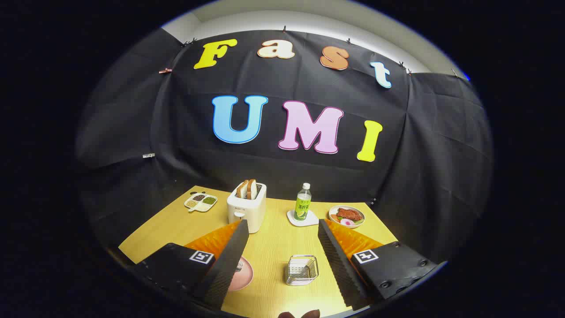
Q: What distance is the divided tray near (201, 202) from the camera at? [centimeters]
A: 66.4 centimeters
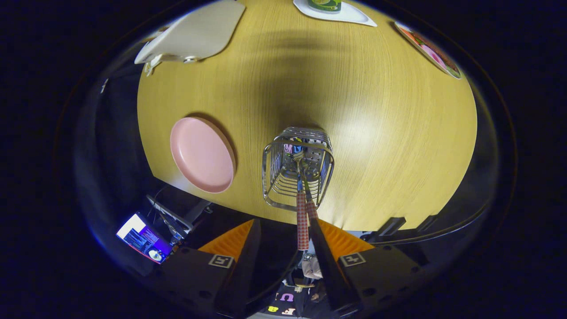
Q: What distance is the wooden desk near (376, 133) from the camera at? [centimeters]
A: 19.6 centimeters
